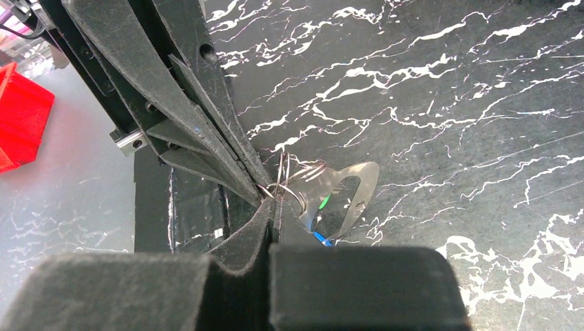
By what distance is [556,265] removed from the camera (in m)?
0.22

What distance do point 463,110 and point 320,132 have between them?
0.14 metres

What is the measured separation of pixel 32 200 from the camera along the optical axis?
1.513ft

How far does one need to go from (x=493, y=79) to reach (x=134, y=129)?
321mm

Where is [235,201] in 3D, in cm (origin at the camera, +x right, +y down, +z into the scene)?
(-6.4, 3.7, 33.4)

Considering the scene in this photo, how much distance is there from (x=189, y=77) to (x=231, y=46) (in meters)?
0.33

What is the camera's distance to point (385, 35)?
35.8 centimetres

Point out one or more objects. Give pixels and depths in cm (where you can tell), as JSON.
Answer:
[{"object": "red bin", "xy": [21, 117], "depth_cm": 49.3}, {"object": "keyring", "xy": [368, 176]}]

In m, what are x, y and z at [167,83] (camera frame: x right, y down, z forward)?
(-0.059, -0.040, 0.141)

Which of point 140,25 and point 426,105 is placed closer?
point 140,25

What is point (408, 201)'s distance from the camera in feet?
0.89

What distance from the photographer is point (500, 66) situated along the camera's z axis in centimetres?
29.4

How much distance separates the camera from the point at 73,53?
0.14 metres

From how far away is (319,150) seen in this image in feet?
1.06

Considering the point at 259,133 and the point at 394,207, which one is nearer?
the point at 394,207

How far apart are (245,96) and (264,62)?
5.7 centimetres

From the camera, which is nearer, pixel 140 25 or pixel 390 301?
pixel 390 301

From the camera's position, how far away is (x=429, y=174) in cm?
27.5
